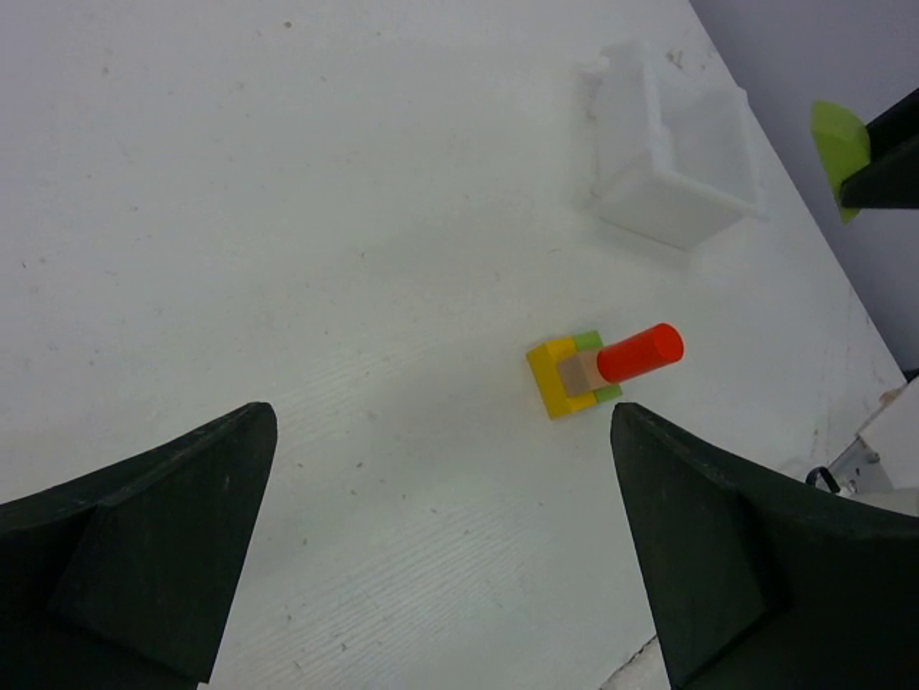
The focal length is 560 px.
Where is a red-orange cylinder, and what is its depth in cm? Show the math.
Location: (655, 348)
Opposite edges: (598, 370), (680, 338)
Size in pixels = sqrt((680 - 598)^2 + (370 - 338)^2) = 88 px
Real size ≈ 5.4 cm
Depth = focal length * real size / size in pixels = 560 * 5.4 / 88 = 34.4 cm
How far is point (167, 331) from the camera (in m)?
0.292
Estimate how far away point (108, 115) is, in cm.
31.4
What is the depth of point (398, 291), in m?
0.363
